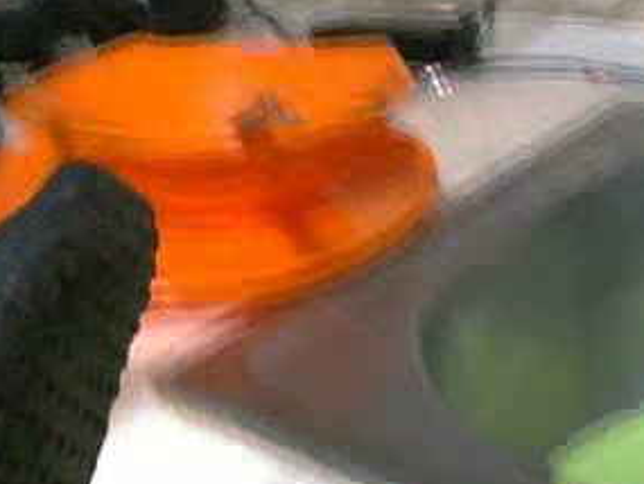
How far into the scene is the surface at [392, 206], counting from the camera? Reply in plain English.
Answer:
Looking through the camera, the surface at [392, 206] is about 16.0 inches away.
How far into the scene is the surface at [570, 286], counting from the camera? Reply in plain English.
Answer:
Looking through the camera, the surface at [570, 286] is about 19.0 inches away.
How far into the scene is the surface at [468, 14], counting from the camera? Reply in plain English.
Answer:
Looking through the camera, the surface at [468, 14] is about 27.4 inches away.
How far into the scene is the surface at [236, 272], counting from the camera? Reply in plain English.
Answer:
Looking through the camera, the surface at [236, 272] is about 14.0 inches away.
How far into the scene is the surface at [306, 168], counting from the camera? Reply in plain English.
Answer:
Looking through the camera, the surface at [306, 168] is about 15.1 inches away.
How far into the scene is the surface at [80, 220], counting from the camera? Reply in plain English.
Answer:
Looking through the camera, the surface at [80, 220] is about 3.5 inches away.
